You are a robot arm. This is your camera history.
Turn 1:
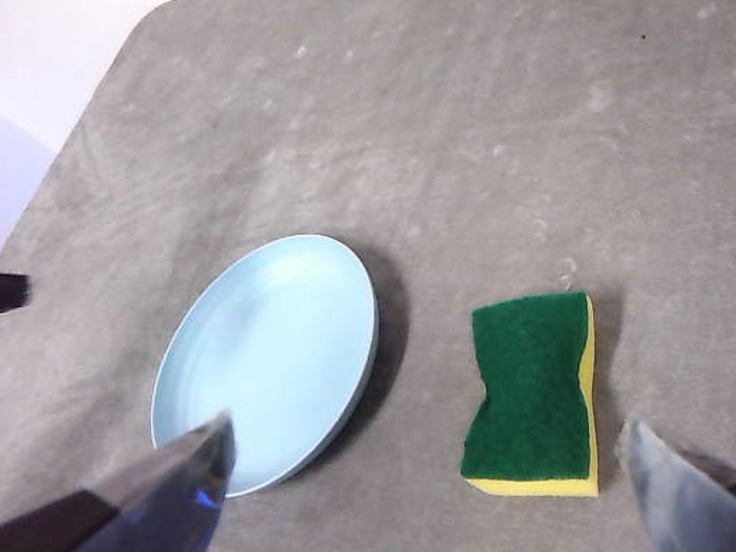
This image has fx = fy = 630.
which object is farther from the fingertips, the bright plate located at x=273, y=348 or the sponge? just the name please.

the bright plate

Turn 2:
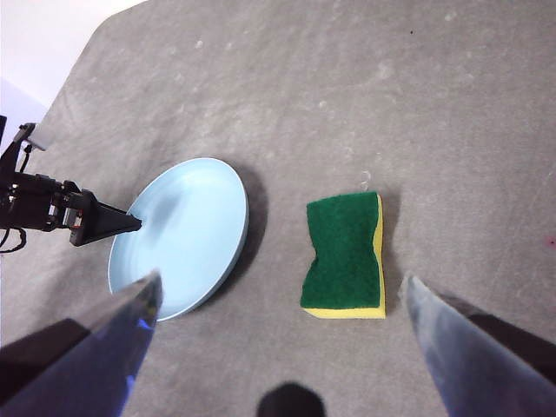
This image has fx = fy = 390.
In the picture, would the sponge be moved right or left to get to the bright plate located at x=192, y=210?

left

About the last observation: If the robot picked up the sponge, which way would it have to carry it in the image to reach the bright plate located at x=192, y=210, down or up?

up

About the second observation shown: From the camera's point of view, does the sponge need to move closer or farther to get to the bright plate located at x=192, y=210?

farther

